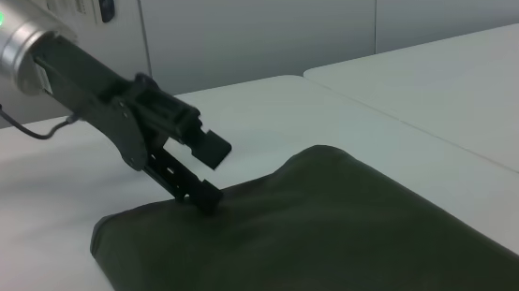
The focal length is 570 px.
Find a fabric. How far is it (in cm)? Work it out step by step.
Pixel: (323, 261)
Opposite edges: (93, 253), (513, 253)
Apparent span = 513 - 93 = 420 px
Physical span ≈ 30.6 cm
Distance from the camera = focal length · physical span / apparent span = 570 · 30.6 / 420 = 41.5 cm
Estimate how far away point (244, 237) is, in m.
0.43
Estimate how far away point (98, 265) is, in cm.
43.0
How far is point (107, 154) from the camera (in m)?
0.63
